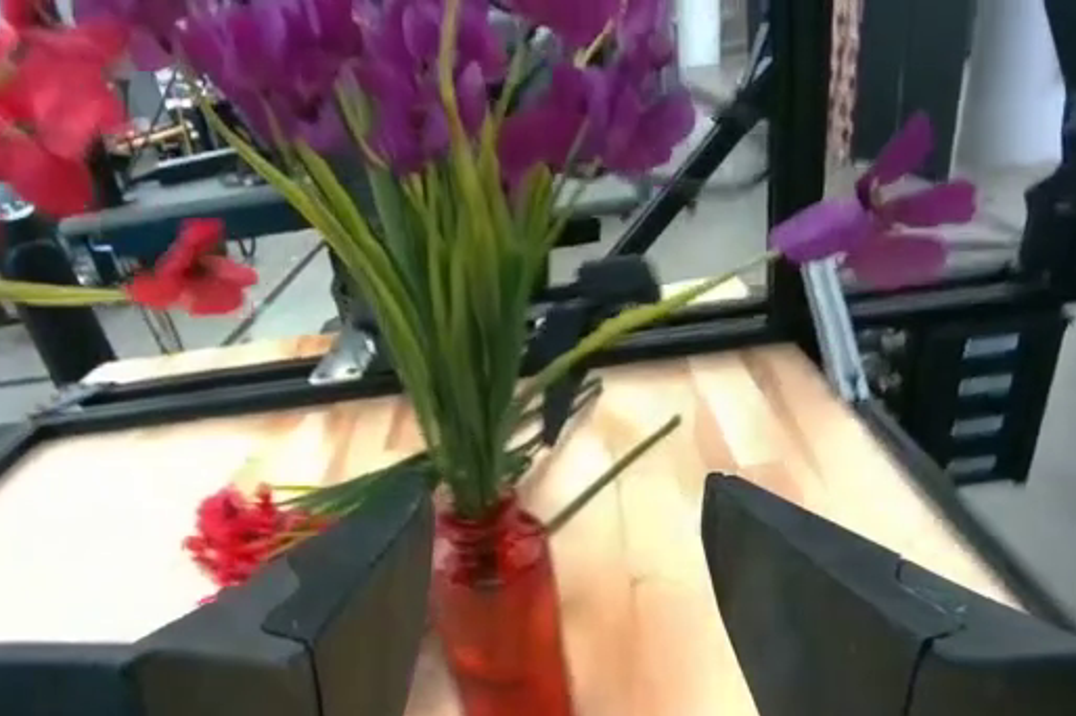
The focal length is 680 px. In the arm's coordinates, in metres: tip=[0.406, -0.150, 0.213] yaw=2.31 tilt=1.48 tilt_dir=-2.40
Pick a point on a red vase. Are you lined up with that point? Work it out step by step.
Red vase: pixel (503, 608)
Where the gripper would land, going straight down: below the picture
Offset right in the picture ≈ -0.026 m
Offset up in the picture ≈ 0.099 m
Picture right, in the arm's axes = (cos(yaw), sin(yaw)) = (cos(2.31), sin(2.31)) = (-0.674, 0.739)
Picture up, in the arm's axes = (-sin(yaw), cos(yaw)) = (-0.739, -0.674)
Move = offset right × picture right + offset up × picture up = -0.026 × (-0.674, 0.739) + 0.099 × (-0.739, -0.674) = (-0.056, -0.086) m
Target = tip + move = (0.406, -0.150) + (-0.056, -0.086) = (0.350, -0.236) m
Distance to move = √((-0.056)² + (-0.086)²) = 0.103 m
Lined up (within 0.02 m)? 0.103 ≥ 0.02, so no
